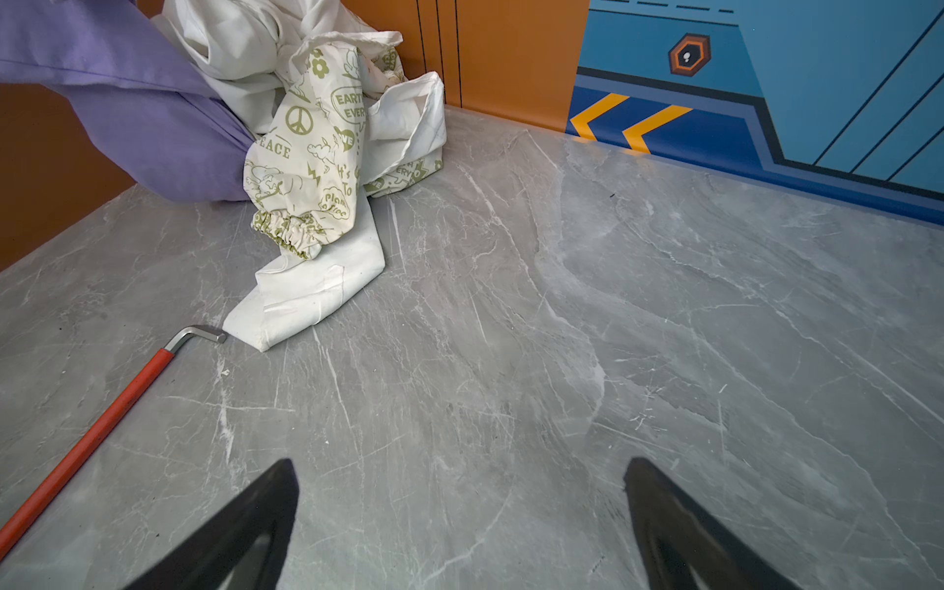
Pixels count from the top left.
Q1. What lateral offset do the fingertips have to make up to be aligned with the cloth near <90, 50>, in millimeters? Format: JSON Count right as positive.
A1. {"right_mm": -317}

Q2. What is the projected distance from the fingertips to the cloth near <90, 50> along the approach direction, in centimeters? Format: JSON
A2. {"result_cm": 28.3}

